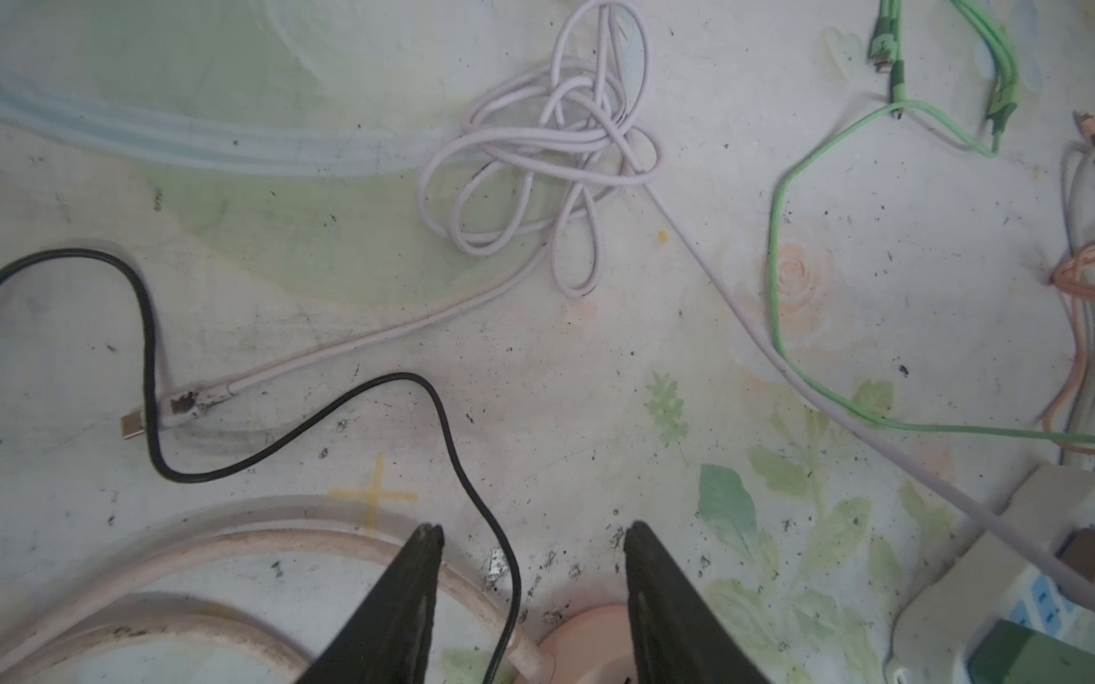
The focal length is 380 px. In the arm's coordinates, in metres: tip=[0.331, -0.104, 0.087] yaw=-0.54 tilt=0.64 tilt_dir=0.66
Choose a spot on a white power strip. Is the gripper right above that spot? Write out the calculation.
White power strip: at (941, 647)
Going straight down, the gripper lands at: (483, 477)
Gap right in the picture ≈ 0.246 m
Gap up in the picture ≈ -0.095 m
Picture right, in the arm's axes = (cos(yaw), sin(yaw)) = (cos(-0.54), sin(-0.54)) = (0.858, -0.514)
Picture up, in the arm's axes = (-sin(yaw), cos(yaw)) = (0.514, 0.858)
Move = gap right * picture right + gap up * picture up = 0.246 * (0.858, -0.514) + (-0.095) * (0.514, 0.858) = (0.162, -0.208) m
Goal = tip + move = (0.331, -0.104) + (0.162, -0.208) = (0.493, -0.312) m
Length of the move = sqrt(0.162^2 + (-0.208)^2) = 0.264 m
Lined up (within 0.02 m)? 0.264 >= 0.02, so no
